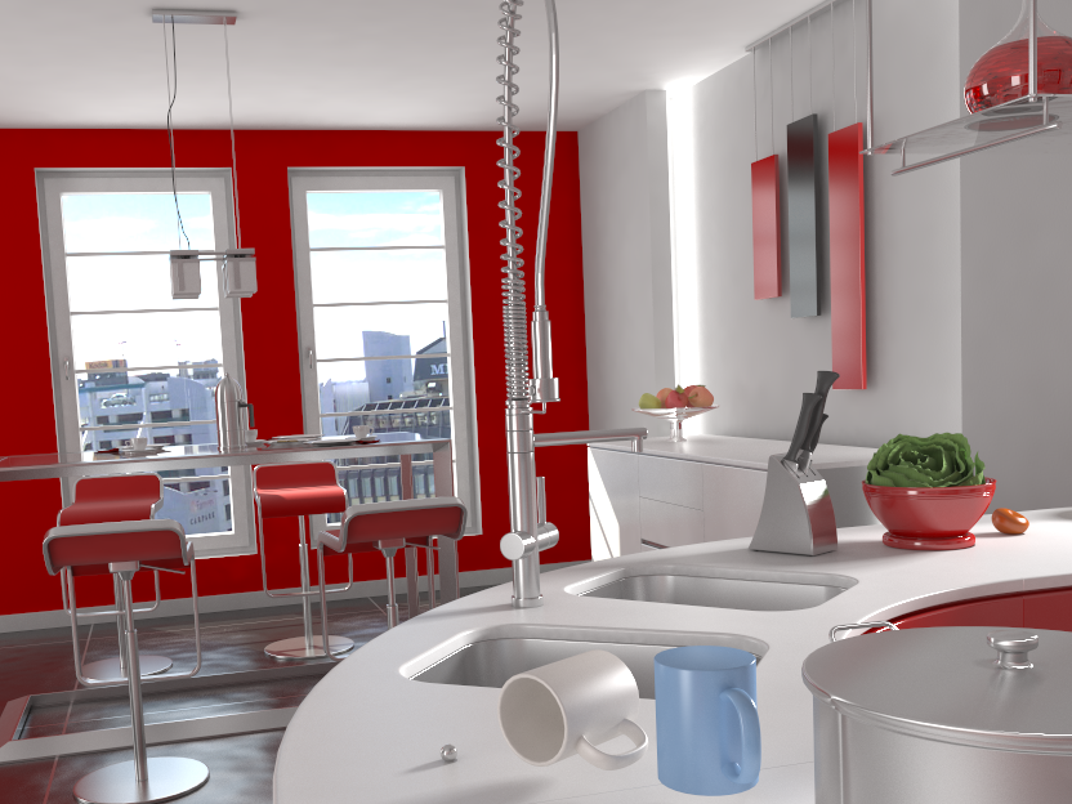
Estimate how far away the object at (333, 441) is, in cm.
419.6
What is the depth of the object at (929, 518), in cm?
210.3
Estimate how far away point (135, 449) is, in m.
4.51
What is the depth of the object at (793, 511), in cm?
210.2
